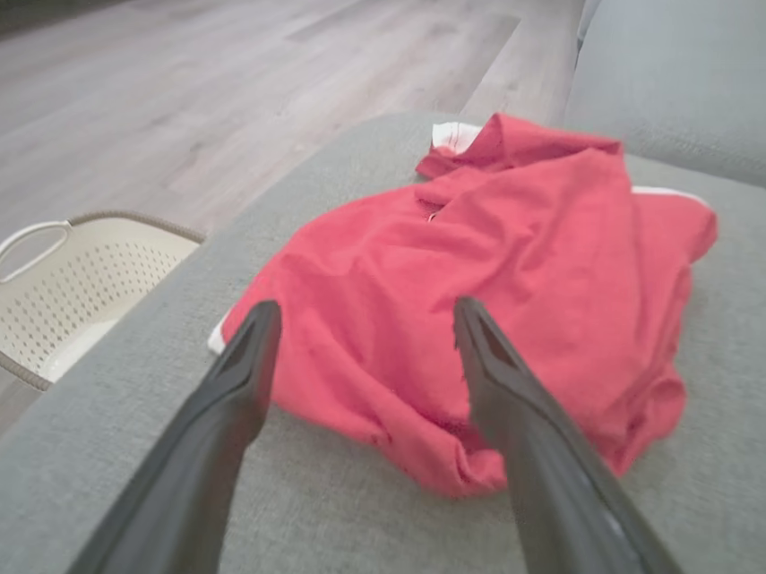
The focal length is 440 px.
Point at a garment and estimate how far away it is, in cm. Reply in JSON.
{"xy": [508, 291], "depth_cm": 16.7}
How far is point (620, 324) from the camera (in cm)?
13.9
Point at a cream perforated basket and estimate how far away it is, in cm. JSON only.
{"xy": [76, 291], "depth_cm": 60.4}
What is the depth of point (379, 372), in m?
0.15
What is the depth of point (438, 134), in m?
0.28
